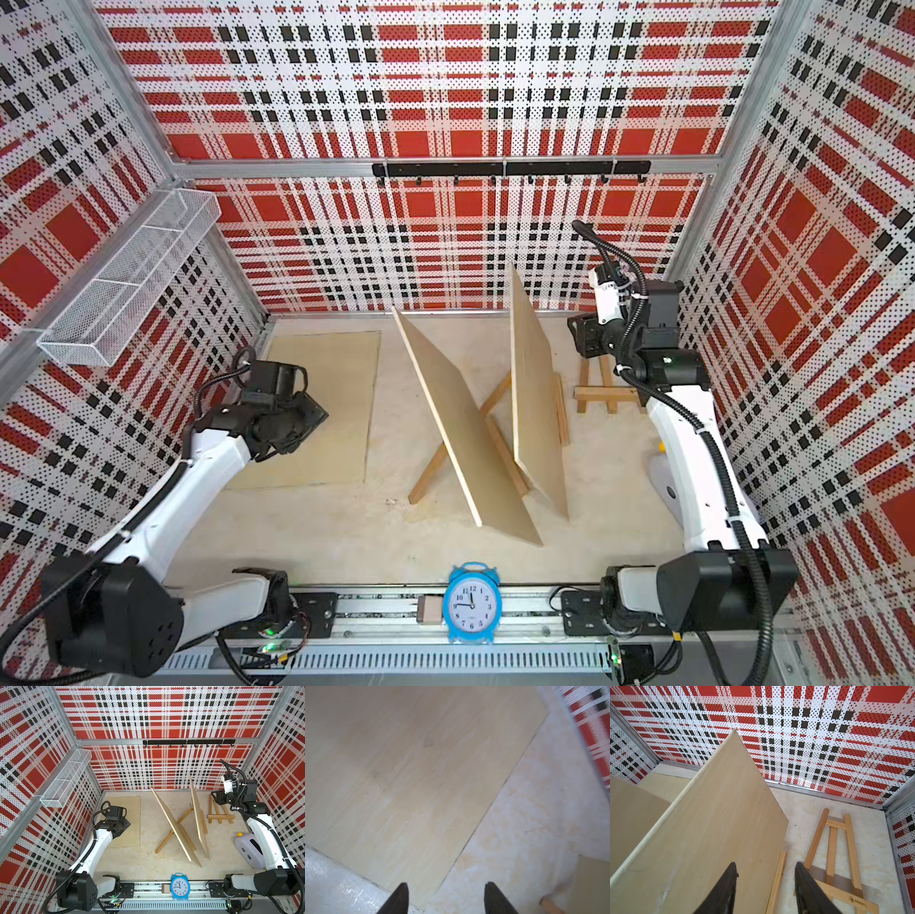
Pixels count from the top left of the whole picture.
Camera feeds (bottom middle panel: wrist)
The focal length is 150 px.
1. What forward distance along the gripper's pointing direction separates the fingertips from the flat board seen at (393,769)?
About 5.9 inches, forward only.
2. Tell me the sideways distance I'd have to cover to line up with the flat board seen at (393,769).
Looks like 3.0 inches to the left.
